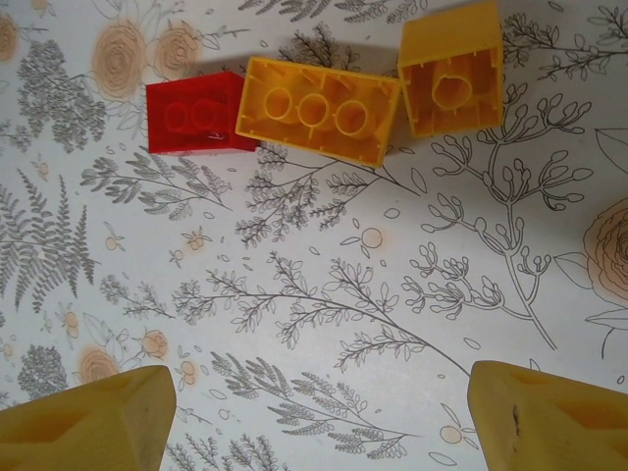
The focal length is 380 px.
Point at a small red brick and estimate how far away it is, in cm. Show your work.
Pixel: (196, 113)
Edge pixels: (199, 76), (203, 150)
Span in the image = sqrt((203 - 199)^2 + (150 - 76)^2) = 74 px
Physical span: about 3.1 cm
Depth = focal length * physical span / span in the image = 380 * 3.1 / 74 = 15.9 cm
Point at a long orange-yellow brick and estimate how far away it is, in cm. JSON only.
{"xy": [319, 108], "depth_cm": 15.1}
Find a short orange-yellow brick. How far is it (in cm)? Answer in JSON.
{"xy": [451, 69], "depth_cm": 12.7}
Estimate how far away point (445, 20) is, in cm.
13.2
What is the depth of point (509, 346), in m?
0.149
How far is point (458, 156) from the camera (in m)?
0.149
